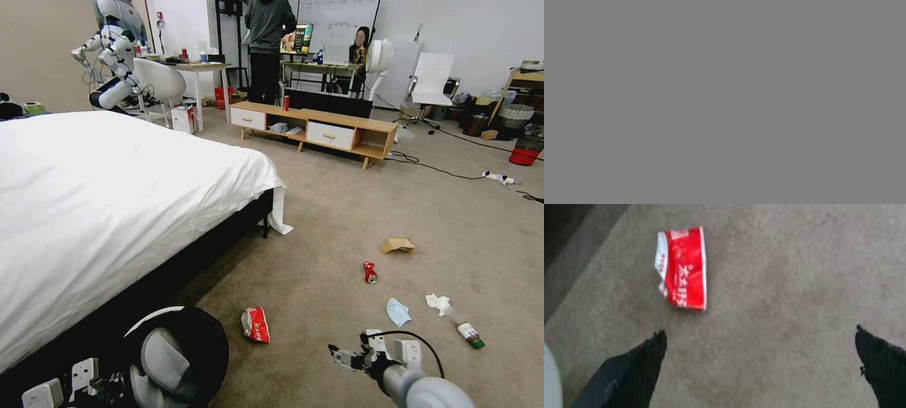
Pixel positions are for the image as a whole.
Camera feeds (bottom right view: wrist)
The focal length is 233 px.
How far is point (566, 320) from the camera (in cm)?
56.3
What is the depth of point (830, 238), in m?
0.443
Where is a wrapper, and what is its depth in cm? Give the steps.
Position in the image: (681, 268)
Edge pixels: (656, 270), (706, 268)
Size in the image = √((706 - 656)² + (270 - 268)²) = 50 px
Actual size ≈ 9.9 cm
Distance = focal length · actual size / size in the image = 233 · 9.9 / 50 = 46.1 cm
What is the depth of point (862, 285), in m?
0.403
